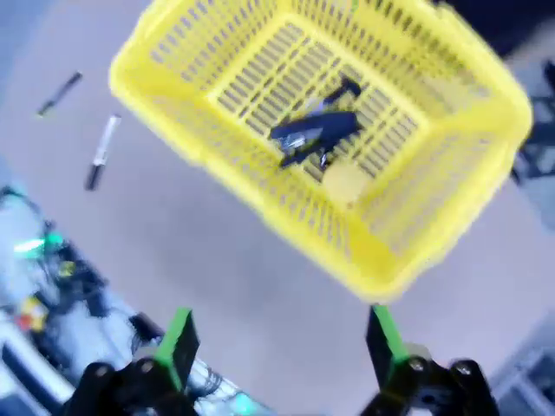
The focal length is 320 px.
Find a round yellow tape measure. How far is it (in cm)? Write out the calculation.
Pixel: (344, 182)
Opposite edges: (328, 168), (359, 196)
Apparent size = √((359 - 328)² + (196 - 168)²) = 42 px
Real size ≈ 5.8 cm
Depth = focal length × real size / apparent size = 320 × 5.8 / 42 = 44.2 cm
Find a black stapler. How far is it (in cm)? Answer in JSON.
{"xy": [314, 132], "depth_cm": 38.5}
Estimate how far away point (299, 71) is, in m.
0.412
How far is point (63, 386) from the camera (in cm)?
68.8
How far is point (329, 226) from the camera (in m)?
0.330
